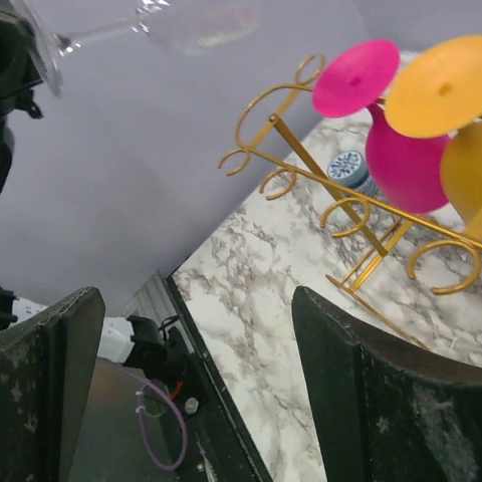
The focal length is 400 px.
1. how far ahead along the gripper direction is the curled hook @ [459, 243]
5.2 cm
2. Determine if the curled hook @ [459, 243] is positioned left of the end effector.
no
